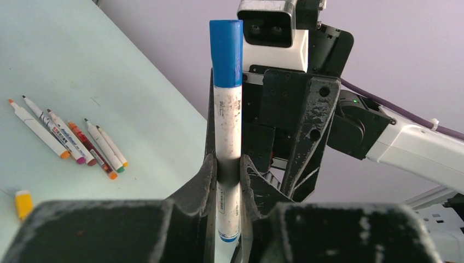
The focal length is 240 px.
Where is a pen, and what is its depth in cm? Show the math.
Pixel: (21, 112)
Opposite edges: (8, 100), (67, 157)
Size in the image = √((67 − 8)² + (157 − 100)²) = 82 px
Physical size ≈ 11.3 cm
Distance = focal length × physical size ÷ size in the image = 240 × 11.3 ÷ 82 = 33.1 cm
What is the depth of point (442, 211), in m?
0.332
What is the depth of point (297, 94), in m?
0.192
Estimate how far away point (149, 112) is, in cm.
52.4
